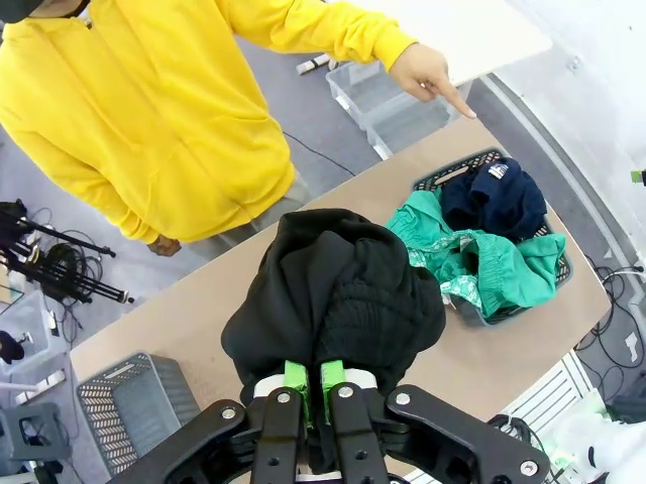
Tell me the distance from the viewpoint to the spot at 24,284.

In camera coordinates, the spot at 24,284 has a depth of 5.5 ft.

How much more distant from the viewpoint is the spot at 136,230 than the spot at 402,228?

From the viewpoint, the spot at 136,230 is farther than the spot at 402,228 by approximately 0.4 ft.

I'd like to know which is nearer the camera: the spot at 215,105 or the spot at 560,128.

Checking the spot at 215,105 against the spot at 560,128, the one with less depth is the spot at 215,105.

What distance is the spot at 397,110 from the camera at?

By my estimate, the spot at 397,110 is 5.9 ft from the camera.

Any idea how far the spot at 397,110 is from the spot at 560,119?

The 3D distance between the spot at 397,110 and the spot at 560,119 comes to 3.0 ft.

